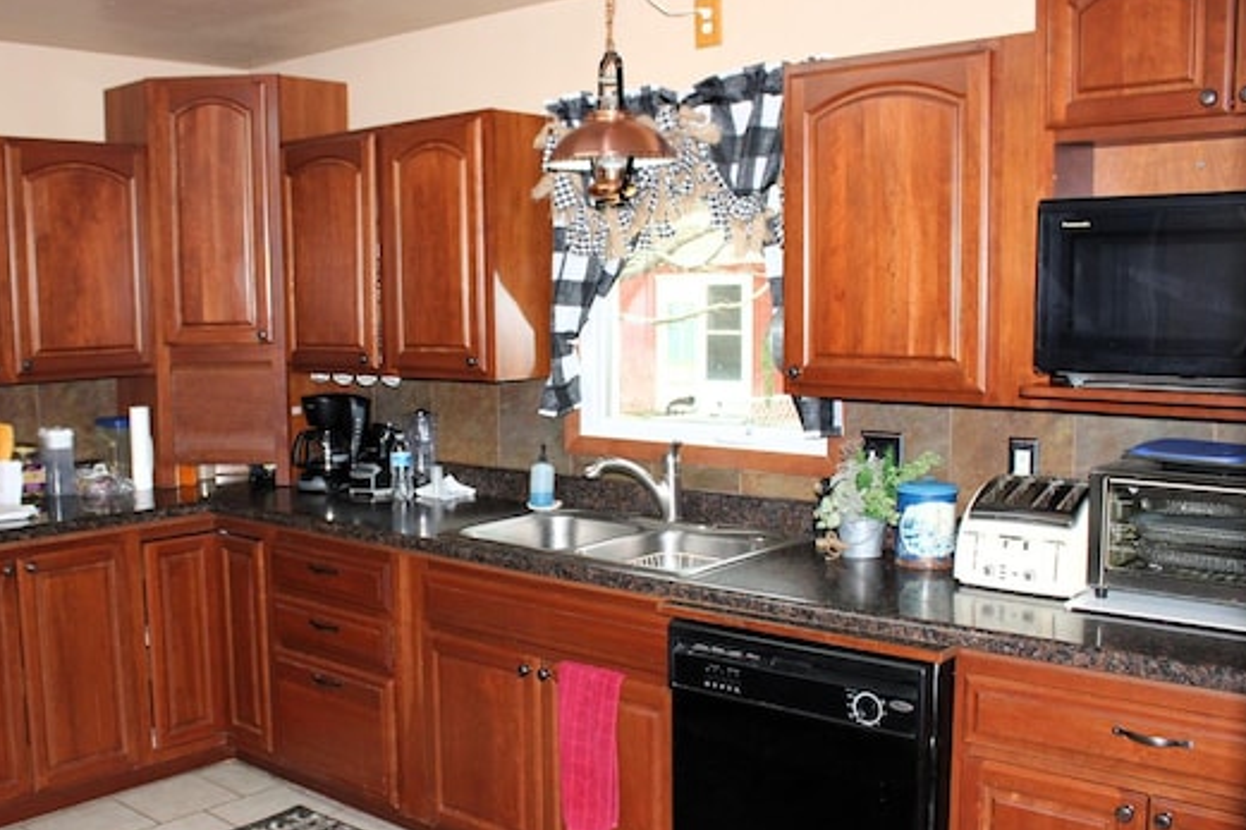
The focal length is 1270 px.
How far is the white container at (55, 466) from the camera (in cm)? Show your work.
Edges: (56, 426), (58, 497)
Physical size ≈ 24.1 cm
Size in the image = √((58 − 56)² + (497 − 426)²) = 71 px
Distance from the camera = focal length × physical size ÷ size in the image = 1270 × 24.1 ÷ 71 = 431.1 cm
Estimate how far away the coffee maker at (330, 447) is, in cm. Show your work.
Edges: (330, 392), (330, 490)
Physical size ≈ 33.6 cm
Size in the image = 490 − 392 = 98 px
Distance from the camera = focal length × physical size ÷ size in the image = 1270 × 33.6 ÷ 98 = 435.4 cm
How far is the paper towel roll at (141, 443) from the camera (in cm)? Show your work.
Edges: (140, 405), (143, 492)
Physical size ≈ 30.8 cm
Size in the image = √((143 − 140)² + (492 − 405)²) = 87 px
Distance from the camera = focal length × physical size ÷ size in the image = 1270 × 30.8 ÷ 87 = 449.6 cm
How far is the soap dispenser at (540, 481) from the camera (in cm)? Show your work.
Edges: (543, 443), (543, 511)
Physical size ≈ 21.0 cm
Size in the image = 511 − 443 = 68 px
Distance from the camera = focal length × physical size ÷ size in the image = 1270 × 21.0 ÷ 68 = 392.2 cm
